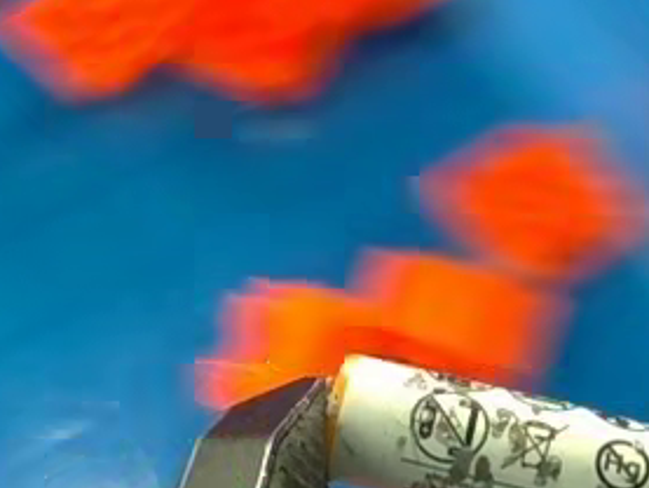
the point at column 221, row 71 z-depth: 22.7 cm.
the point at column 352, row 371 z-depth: 9.9 cm.
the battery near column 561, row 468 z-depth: 9.0 cm.
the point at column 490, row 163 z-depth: 19.9 cm.
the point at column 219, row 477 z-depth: 7.5 cm.
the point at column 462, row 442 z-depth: 9.3 cm.
